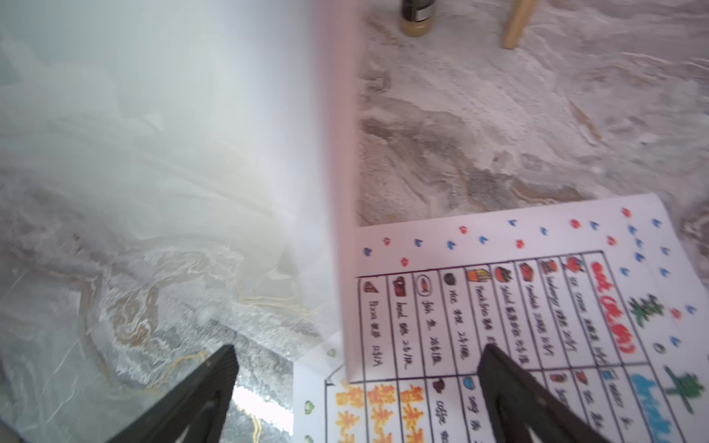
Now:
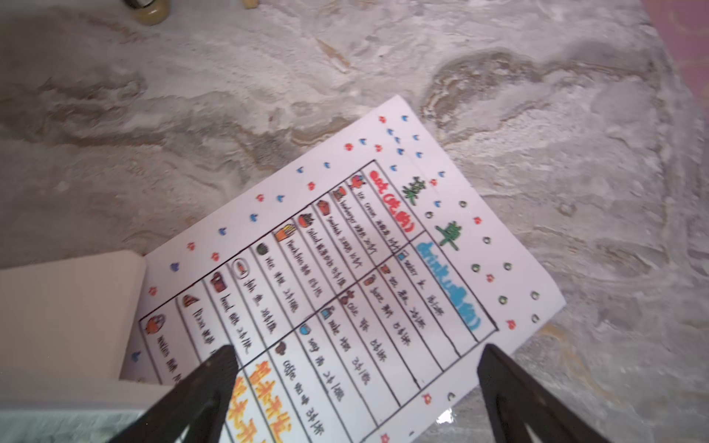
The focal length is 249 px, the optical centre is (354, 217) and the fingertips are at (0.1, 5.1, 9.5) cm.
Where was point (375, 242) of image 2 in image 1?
[576, 341]
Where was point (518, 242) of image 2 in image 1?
out of view
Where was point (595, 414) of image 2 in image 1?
out of view
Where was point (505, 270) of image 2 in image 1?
out of view
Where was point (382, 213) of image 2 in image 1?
[594, 313]
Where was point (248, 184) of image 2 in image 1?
[454, 211]
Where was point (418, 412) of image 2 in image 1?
out of view
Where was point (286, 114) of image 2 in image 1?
[512, 161]
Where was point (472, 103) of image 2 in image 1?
out of view
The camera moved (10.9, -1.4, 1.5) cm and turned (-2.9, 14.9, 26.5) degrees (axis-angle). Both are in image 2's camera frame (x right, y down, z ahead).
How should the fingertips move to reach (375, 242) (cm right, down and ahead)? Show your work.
Same point in image 1: (576, 341)
Lens distortion: small
Without the rotation = (576, 341) rotated by (2.9, -14.9, -26.5) degrees = (501, 229)
Shift in x = 501 − 375 = 126 px
Pixels from centre = 501 − 354 = 147 px
Depth = (focal length × move right − pixels from centre × move ahead) / shift = (249 × 10.9 − 147 × 1.5) / 126 = (2714.1 − 220.5) / 126 = 2493.6 / 126 = 19.8 cm
Right of the camera = (x − centre x) × depth / focal length = (375 − 354) × 19.8 / 249 = 1.7 cm
Down from the camera = (y − centre y) × depth / focal length = (242 − 217) × 19.8 / 249 = 2.0 cm
From the fingertips = (right, down, depth) − fingertips = (1.7, 2.0, 19.8) − (0.1, 5.1, 9.5) = (1.6, -3.1, 10.3) cm
Between the fingers? no
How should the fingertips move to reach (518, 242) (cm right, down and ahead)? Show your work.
Same point in image 1: out of view, so can't triangulate
Depth by eye ≈ 19.7 cm
Right of the camera = (x − centre x) × depth / focal length = (518 − 354) × 19.7 / 249 = 13.0 cm
Down from the camera = (y − centre y) × depth / focal length = (242 − 217) × 19.7 / 249 = 2.0 cm
From the fingertips = (right, down, depth) − fingertips = (13.0, 2.0, 19.7) − (0.1, 5.1, 9.5) = (12.9, -3.1, 10.2) cm
Between the fingers? no
